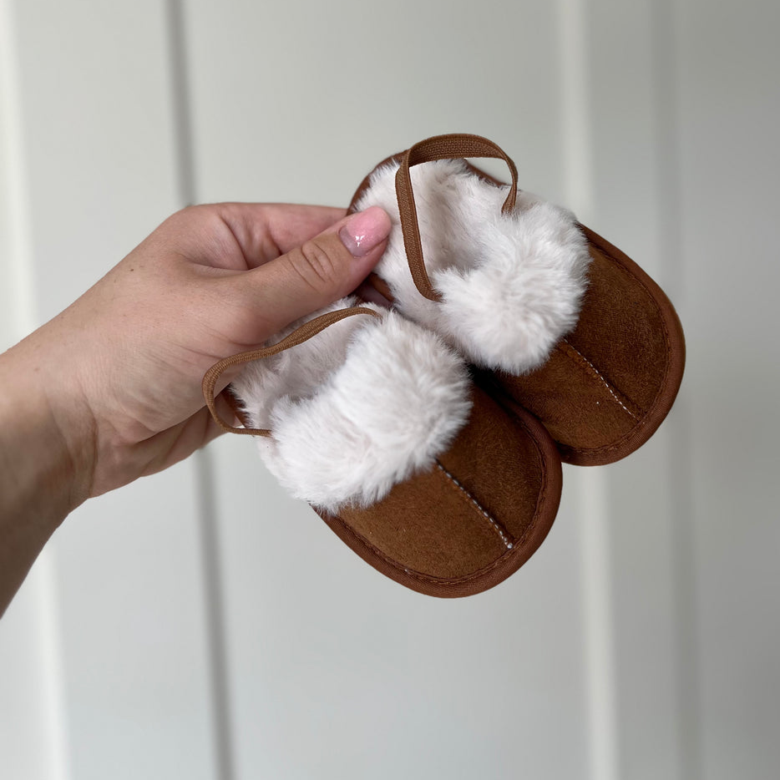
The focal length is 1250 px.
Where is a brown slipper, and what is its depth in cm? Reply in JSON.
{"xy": [398, 448], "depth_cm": 34.4}
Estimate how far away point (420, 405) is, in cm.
34.5
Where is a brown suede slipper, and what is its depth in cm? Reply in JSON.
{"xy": [434, 500], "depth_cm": 35.4}
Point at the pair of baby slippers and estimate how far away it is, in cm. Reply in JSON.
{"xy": [459, 373], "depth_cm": 35.8}
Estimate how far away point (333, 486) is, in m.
0.35
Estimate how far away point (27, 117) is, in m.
0.45
